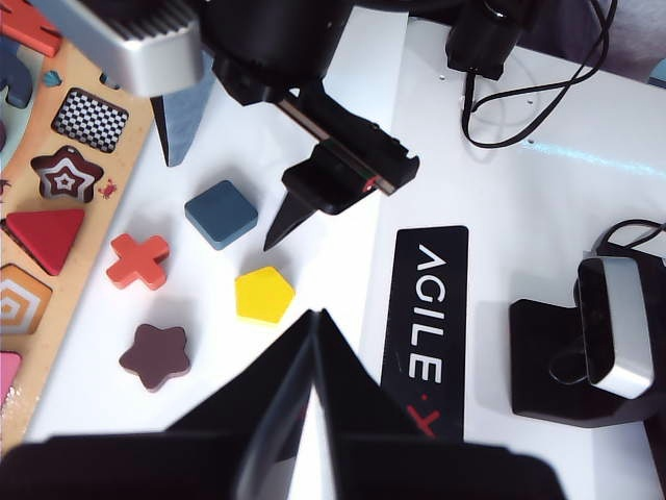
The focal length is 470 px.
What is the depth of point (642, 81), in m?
0.77
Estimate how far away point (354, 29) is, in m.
0.54
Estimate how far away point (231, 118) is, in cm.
44.4
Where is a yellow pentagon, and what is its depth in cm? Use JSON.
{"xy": [264, 294], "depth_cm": 36.3}
